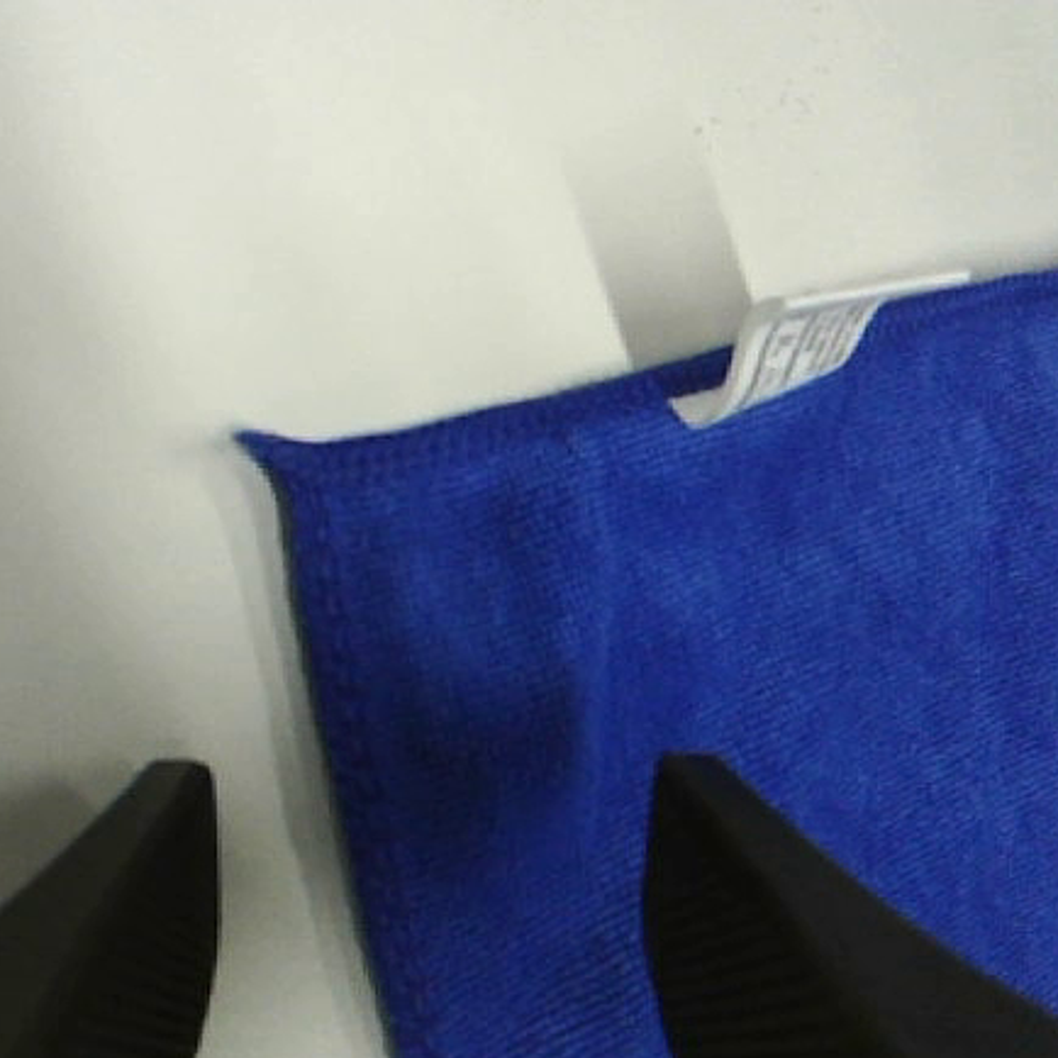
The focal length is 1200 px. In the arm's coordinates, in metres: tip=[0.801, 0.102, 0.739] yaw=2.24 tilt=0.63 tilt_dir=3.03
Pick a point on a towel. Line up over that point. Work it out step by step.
Towel: at (820, 681)
Spot straight below the gripper: (363, 826)
Gap right in the image ≈ 0.070 m
Gap up in the image ≈ 0.015 m
Image right, in the arm's axes = (cos(yaw), sin(yaw)) = (cos(2.24), sin(2.24)) = (-0.620, 0.784)
Image up, in the arm's axes = (-sin(yaw), cos(yaw)) = (-0.784, -0.620)
Move = gap right × image right + gap up × image up = 0.070 × (-0.620, 0.784) + 0.015 × (-0.784, -0.620) = (-0.055, 0.046) m
Goal = tip + move = (0.801, 0.102) + (-0.055, 0.046) = (0.746, 0.148) m
Distance to move = √((-0.055)² + 0.046²) = 0.072 m
Lined up already (within 0.02 m)? 0.072 ≥ 0.02, so no
